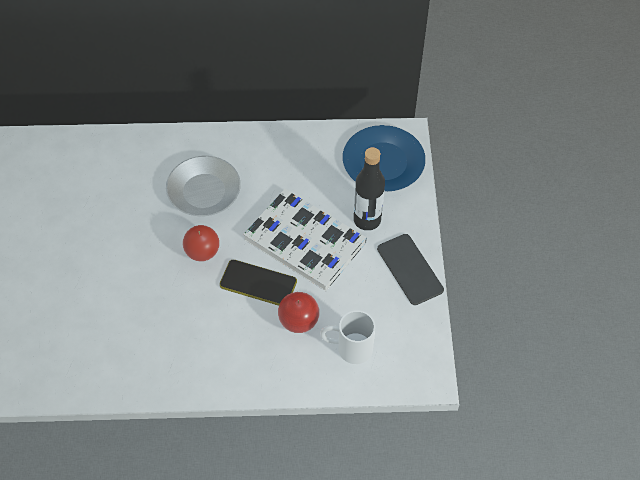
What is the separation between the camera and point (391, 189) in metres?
2.29

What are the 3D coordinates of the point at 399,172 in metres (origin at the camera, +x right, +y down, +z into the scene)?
(0.175, -0.149, 2.334)

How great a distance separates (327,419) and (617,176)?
1240 mm

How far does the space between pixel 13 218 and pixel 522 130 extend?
180.1cm

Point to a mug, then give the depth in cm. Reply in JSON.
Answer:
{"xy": [353, 331], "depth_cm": 211.0}

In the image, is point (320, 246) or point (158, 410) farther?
point (320, 246)

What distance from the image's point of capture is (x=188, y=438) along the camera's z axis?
2.87 metres

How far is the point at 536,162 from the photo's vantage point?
3.38 m

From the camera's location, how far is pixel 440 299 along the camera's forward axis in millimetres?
2166

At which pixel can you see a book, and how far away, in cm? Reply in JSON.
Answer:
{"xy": [305, 239], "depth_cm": 221.6}

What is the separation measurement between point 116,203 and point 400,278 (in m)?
0.64

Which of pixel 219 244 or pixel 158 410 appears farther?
pixel 219 244

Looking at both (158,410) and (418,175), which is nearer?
(158,410)

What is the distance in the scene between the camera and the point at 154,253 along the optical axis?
2.22 metres

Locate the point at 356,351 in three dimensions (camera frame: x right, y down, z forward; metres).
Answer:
(0.070, 0.215, 2.039)

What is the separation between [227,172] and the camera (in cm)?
231.7

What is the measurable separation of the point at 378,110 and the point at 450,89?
2.868 feet

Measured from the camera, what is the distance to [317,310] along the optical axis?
2087 millimetres

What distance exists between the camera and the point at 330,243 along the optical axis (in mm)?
2211
